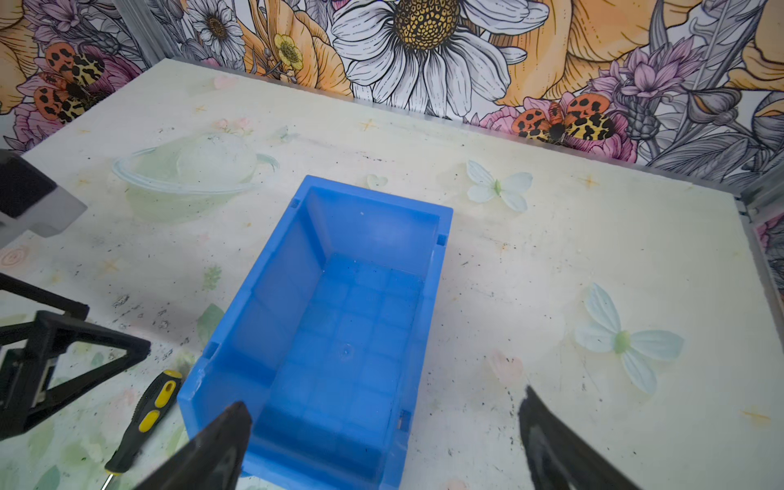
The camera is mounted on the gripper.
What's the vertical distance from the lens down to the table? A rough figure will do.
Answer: 314 millimeters
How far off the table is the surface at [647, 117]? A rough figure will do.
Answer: 55 millimeters
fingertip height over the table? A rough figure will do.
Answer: 207 millimeters
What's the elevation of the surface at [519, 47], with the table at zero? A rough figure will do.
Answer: 113 millimeters
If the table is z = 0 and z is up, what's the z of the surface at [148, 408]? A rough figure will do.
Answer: 22 millimeters
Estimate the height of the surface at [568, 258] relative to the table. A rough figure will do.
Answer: 0 millimeters
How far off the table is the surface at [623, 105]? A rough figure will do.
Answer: 65 millimeters
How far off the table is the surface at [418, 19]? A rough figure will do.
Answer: 125 millimeters
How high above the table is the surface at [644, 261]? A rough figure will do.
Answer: 0 millimeters
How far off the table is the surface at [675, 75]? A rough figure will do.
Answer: 112 millimeters
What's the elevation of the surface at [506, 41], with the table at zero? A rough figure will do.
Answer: 117 millimeters
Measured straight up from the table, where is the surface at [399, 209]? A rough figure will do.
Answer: 109 millimeters
